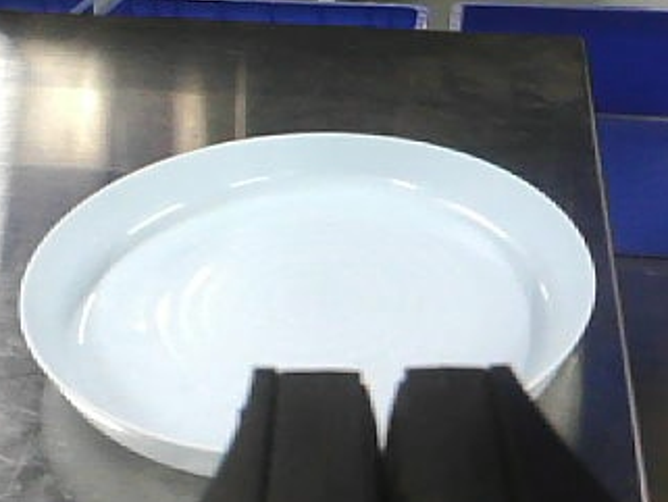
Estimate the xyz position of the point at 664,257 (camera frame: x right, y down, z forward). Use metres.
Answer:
(0.357, 0.007, 1.097)

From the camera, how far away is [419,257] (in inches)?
14.56

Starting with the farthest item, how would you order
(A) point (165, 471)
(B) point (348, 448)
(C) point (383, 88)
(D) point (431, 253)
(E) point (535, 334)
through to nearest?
(C) point (383, 88), (D) point (431, 253), (E) point (535, 334), (A) point (165, 471), (B) point (348, 448)

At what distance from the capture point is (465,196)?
15.27 inches

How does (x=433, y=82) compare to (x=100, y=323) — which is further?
(x=433, y=82)

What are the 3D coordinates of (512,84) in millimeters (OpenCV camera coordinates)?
(89, -83, 501)

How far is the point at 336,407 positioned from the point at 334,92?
40.7 centimetres

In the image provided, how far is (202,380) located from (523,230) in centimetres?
12.6

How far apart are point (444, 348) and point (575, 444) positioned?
53mm

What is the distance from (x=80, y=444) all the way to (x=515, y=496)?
0.747 feet

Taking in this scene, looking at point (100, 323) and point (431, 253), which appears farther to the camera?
point (431, 253)

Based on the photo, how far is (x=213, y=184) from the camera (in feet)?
1.324

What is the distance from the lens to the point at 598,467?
0.285 metres

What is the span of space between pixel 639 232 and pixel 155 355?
33.32 inches

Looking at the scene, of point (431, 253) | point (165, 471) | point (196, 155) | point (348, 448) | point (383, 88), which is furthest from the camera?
point (383, 88)

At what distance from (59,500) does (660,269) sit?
3.009 feet

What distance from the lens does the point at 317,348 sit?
0.329m

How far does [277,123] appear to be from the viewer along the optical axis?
1.560 feet

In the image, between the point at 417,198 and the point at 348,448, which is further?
the point at 417,198

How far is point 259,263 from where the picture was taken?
0.370 m

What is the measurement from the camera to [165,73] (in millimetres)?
527

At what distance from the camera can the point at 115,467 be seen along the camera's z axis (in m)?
0.292

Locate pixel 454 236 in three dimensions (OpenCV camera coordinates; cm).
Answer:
(4.5, -0.5, 38.0)
